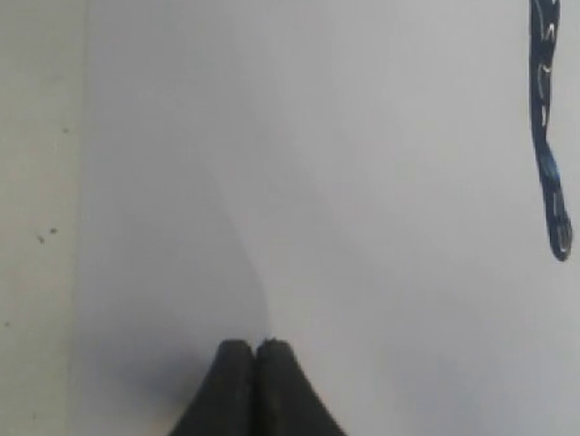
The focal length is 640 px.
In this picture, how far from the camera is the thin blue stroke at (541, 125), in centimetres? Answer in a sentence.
The range from the camera to the thin blue stroke at (541, 125) is 16.4 cm.
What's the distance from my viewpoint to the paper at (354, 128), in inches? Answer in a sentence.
Along the camera's viewing axis, the paper at (354, 128) is 5.4 in out.
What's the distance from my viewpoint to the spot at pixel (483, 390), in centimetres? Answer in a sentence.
The spot at pixel (483, 390) appears at a camera distance of 16.5 cm.
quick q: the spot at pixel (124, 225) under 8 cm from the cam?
No
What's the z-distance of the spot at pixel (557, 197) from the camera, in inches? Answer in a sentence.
The camera is separated from the spot at pixel (557, 197) by 6.7 in.
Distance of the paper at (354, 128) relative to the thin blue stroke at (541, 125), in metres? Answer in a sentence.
The actual distance between the thin blue stroke at (541, 125) and the paper at (354, 128) is close to 0.054 m.
